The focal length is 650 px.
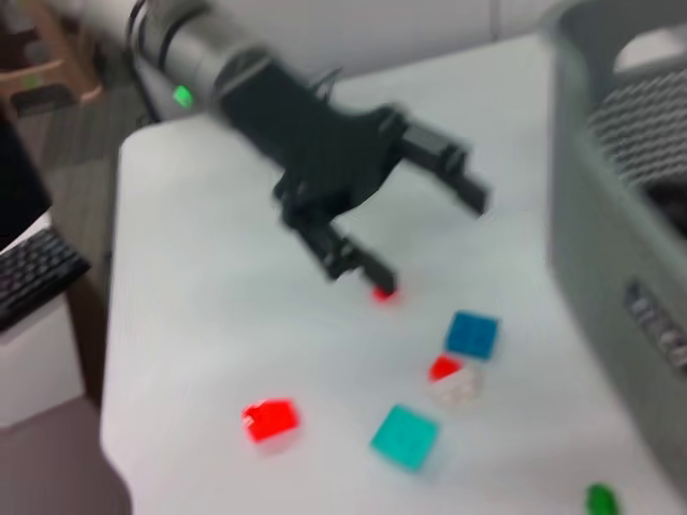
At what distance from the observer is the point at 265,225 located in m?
0.566

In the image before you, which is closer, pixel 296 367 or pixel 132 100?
pixel 296 367

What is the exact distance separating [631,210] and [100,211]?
1.705m

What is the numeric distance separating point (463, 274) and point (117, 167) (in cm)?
166.4

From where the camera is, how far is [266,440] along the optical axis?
0.422 m

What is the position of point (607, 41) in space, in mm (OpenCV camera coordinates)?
(155, -133, 397)

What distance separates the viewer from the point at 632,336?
0.349m

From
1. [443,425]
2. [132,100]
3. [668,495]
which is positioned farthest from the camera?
[132,100]

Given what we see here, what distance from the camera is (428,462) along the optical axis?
0.392 metres

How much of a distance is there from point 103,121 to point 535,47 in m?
1.757

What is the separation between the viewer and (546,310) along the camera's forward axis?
45.6 cm

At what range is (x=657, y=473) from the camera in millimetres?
366

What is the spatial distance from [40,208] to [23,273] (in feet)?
0.296

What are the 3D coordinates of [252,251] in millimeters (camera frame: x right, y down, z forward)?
(-82, -8, 546)

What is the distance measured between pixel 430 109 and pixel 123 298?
340mm

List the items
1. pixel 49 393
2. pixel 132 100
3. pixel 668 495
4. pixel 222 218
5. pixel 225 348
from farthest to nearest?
pixel 132 100 → pixel 49 393 → pixel 222 218 → pixel 225 348 → pixel 668 495

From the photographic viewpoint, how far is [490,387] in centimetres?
42.2

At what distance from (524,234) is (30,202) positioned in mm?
592

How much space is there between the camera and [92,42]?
241.1 cm

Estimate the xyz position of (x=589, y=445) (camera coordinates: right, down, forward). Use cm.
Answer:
(14.0, 10.8, 38.3)

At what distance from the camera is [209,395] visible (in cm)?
45.4

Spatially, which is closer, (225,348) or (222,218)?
(225,348)
